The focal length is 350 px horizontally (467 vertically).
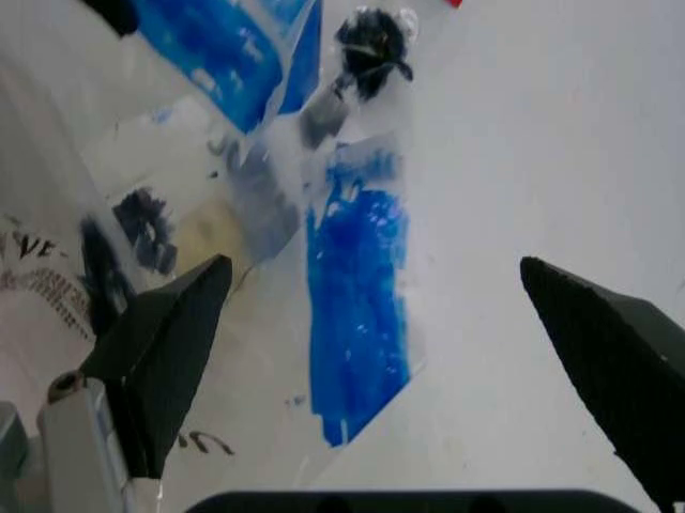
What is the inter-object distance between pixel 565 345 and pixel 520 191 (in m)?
0.209

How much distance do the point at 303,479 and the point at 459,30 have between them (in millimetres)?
325

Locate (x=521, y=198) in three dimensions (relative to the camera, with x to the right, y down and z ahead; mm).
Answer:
(152, -37, 287)

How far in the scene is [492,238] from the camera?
292 mm

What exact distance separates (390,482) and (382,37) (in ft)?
0.953

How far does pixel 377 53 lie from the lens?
0.936 feet

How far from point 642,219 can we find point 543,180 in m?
0.076

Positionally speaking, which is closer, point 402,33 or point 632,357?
point 632,357

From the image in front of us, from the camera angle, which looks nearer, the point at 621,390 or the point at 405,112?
the point at 621,390

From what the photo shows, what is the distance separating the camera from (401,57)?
29.3 centimetres

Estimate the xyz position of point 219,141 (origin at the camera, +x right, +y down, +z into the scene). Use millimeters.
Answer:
(-103, -75, 297)

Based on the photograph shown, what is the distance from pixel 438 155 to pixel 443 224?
46 millimetres

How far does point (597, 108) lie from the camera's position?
10.78 inches

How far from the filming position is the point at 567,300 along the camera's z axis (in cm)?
10.2

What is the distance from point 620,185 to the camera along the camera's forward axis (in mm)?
271

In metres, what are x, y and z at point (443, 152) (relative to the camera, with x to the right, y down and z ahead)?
(0.090, -0.069, 0.300)

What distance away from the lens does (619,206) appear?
0.271 metres

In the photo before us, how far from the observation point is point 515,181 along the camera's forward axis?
0.288m

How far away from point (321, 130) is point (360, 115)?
0.036 meters

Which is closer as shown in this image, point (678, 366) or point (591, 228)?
point (678, 366)

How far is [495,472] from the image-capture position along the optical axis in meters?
0.292
